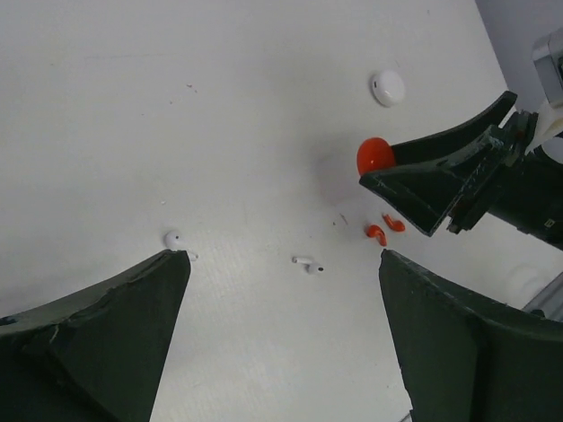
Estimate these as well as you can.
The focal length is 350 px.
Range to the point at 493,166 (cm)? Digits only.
24.4
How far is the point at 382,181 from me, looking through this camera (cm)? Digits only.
31.7
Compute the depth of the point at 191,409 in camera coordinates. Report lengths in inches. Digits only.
11.3
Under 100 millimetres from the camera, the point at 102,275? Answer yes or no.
no
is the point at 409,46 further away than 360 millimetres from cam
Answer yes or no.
yes
